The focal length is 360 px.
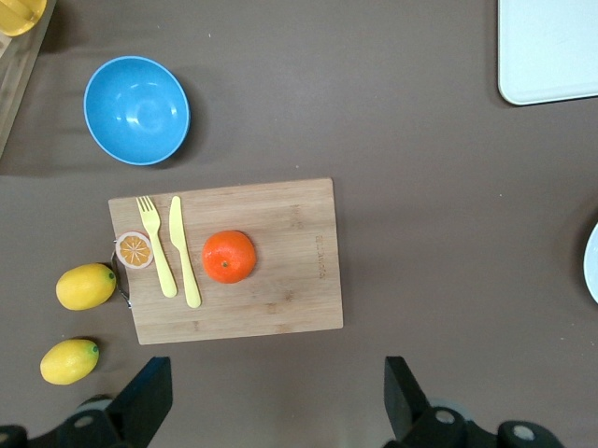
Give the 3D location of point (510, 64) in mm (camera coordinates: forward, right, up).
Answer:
(501, 291, 228)

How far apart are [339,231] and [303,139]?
14.8 centimetres

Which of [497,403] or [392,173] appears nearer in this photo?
[392,173]

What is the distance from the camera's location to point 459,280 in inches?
22.50

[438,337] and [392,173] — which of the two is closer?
[392,173]

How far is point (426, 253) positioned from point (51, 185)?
0.577 metres

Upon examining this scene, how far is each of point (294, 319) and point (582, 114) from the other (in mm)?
520

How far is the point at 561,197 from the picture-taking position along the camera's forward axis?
0.544m

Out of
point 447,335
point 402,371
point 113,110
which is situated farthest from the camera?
point 447,335

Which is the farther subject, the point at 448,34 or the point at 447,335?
the point at 447,335

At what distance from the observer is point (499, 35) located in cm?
49.3

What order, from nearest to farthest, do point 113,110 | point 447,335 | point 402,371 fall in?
point 402,371 → point 113,110 → point 447,335

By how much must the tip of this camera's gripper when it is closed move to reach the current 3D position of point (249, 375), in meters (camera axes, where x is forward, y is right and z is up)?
(0.441, -0.079, -0.186)

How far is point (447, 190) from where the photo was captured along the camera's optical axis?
0.541m

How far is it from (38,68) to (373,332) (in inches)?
24.75

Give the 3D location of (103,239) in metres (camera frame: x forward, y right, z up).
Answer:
(0.554, -0.306, -0.018)

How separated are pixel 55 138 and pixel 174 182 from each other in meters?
0.180

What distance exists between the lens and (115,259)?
0.558 meters

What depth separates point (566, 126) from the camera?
1.710 feet

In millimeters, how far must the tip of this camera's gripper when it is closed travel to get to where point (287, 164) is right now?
399

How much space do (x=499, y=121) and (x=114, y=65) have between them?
0.528 m

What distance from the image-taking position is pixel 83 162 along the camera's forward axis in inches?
20.82

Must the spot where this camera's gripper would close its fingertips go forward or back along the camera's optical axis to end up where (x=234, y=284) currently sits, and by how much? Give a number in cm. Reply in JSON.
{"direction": "forward", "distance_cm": 39.2}

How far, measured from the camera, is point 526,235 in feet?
1.826

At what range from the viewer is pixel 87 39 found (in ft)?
1.615

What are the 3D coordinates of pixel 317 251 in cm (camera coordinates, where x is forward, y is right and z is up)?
(54.6, 2.3, -3.6)

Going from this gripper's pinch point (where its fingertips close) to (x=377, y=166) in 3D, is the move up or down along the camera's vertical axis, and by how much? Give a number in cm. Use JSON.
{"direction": "up", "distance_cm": 15.2}
